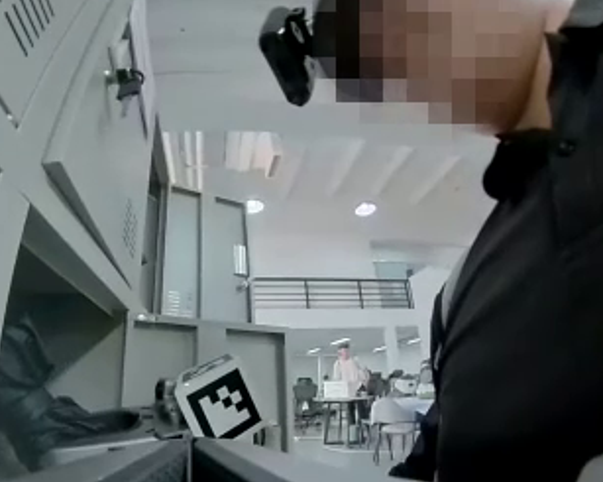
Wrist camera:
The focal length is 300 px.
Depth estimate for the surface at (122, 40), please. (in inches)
approx. 11.4 inches

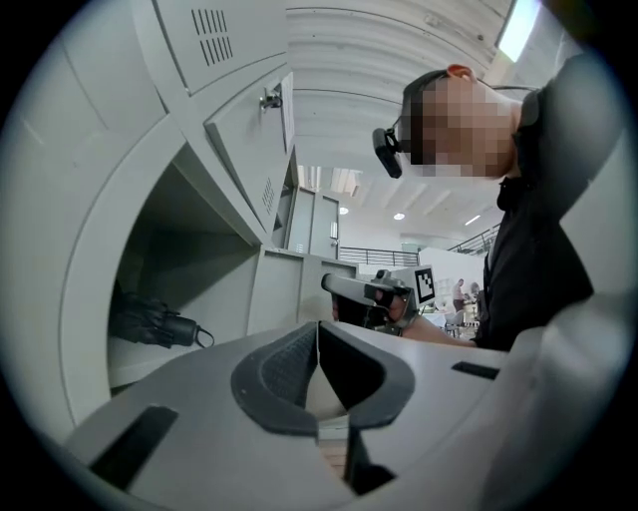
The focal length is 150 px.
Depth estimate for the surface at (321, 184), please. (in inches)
approx. 170.8 inches

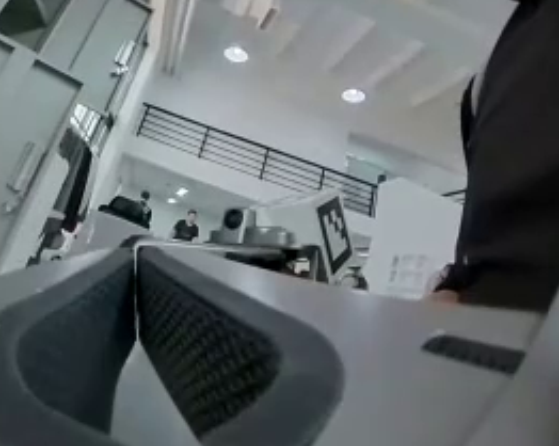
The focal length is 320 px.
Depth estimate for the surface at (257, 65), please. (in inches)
approx. 210.8 inches

